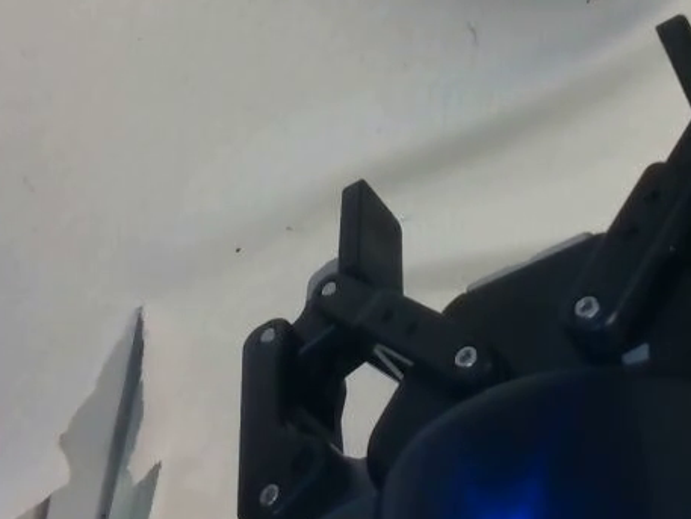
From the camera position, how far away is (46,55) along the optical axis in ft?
1.634

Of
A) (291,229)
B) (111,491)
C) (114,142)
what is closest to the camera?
(114,142)

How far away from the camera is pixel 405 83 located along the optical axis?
1.828 feet

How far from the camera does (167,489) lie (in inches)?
25.05

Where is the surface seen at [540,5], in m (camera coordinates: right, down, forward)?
(0.119, -0.155, 0.558)

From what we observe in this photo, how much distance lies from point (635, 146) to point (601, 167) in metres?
0.028

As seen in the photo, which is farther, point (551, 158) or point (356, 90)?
point (551, 158)

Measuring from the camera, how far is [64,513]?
0.627 metres

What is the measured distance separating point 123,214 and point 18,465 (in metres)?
0.183

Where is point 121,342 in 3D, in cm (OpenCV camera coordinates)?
(-13.9, 5.2, 58.2)

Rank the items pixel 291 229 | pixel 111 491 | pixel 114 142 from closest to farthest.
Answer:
pixel 114 142, pixel 291 229, pixel 111 491

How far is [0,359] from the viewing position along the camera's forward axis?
567 mm

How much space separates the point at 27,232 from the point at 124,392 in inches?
4.82

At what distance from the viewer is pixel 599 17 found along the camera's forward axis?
1.875 ft

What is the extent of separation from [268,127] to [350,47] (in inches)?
2.65

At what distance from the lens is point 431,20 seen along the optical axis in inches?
21.41

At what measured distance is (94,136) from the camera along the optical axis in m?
0.523

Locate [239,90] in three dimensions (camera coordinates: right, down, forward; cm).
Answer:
(-6.1, -9.7, 53.3)

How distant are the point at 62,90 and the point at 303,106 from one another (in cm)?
13.3

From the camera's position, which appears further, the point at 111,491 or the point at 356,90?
the point at 111,491

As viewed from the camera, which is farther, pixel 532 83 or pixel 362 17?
pixel 532 83

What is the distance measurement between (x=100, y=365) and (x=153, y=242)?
3.49 inches

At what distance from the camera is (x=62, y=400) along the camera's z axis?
1.935ft
